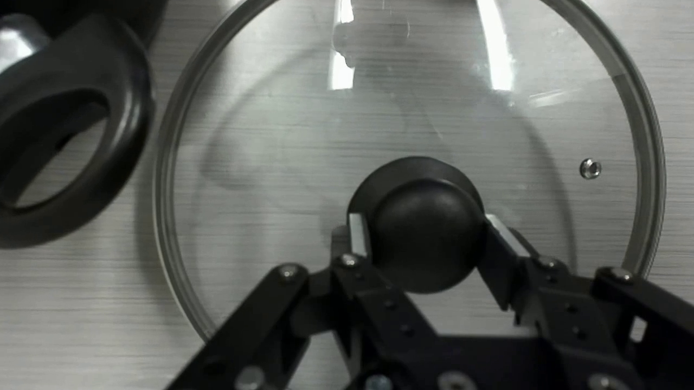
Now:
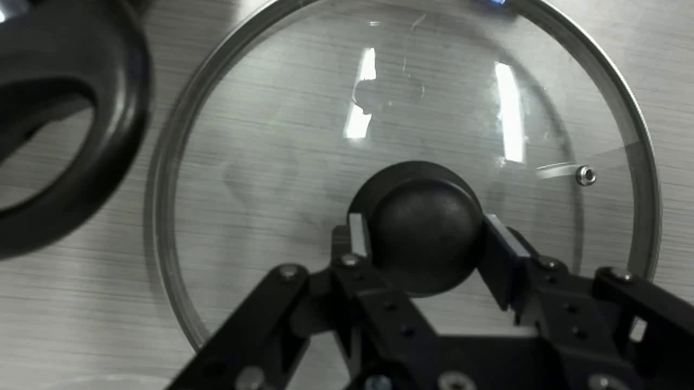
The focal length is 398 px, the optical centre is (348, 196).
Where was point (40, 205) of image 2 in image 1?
[65, 195]
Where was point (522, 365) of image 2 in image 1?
on the gripper
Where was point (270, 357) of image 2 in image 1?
on the gripper
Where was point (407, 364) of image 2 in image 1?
on the gripper
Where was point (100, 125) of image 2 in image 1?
[113, 123]
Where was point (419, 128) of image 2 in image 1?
[418, 126]
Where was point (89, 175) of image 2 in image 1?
[103, 167]
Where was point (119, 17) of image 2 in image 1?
[126, 36]
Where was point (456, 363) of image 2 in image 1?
on the gripper
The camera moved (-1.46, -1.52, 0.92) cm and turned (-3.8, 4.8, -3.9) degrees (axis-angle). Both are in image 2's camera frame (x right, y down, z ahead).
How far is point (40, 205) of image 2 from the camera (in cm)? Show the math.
Same point in image 1: (65, 195)
Lens distortion: small
Corrected for the turn = (65, 195) rotated by (3.8, -4.8, 3.9) degrees = (12, 146)
Parallax in y = 146 − 205 = -59 px
Pixels from centre = 146 − 196 = -50 px
Depth = (focal length × move down − pixels from centre × move ahead) ÷ parallax = (398 × (-1.52) − (-50) × 0.92) ÷ (-59) = (-604.96 − (-46)) ÷ (-59) = -558.96 ÷ (-59) = 9.5 cm
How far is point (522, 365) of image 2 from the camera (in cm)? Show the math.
Same point in image 1: it moves with the camera, so can't triangulate
Depth ≈ 8.8 cm
